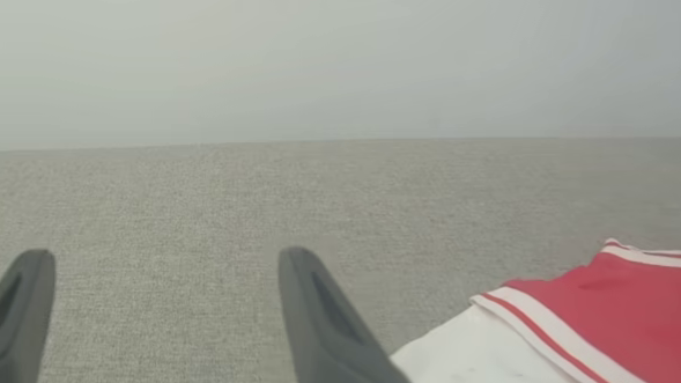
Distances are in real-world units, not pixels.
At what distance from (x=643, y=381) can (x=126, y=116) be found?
1.823 ft

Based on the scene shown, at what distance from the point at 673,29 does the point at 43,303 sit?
75.0 cm

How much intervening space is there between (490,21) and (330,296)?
0.614 m

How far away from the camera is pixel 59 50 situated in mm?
577

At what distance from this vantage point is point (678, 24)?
0.698 m

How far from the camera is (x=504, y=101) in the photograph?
2.311 feet

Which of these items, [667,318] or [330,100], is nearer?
[667,318]

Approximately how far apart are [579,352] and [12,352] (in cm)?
22.4

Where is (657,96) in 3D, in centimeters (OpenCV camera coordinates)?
(34.1, -10.3, 73.5)

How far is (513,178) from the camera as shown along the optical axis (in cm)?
41.9

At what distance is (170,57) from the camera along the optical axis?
23.84 inches

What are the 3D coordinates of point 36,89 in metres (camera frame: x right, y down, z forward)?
(-0.343, -0.120, 0.592)

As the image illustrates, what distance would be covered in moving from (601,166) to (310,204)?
21.5cm

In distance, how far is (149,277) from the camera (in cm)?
28.4

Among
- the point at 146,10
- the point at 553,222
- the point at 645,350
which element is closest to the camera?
the point at 645,350

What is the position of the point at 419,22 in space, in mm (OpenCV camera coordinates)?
(76, -176, 643)

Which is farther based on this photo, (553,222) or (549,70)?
(549,70)

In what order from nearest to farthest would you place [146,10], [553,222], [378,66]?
1. [553,222]
2. [146,10]
3. [378,66]

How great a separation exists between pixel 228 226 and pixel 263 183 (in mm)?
64

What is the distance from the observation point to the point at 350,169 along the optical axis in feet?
1.385

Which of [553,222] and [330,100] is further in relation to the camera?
[330,100]

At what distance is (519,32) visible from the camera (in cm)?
66.9

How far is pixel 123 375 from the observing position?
0.225 metres
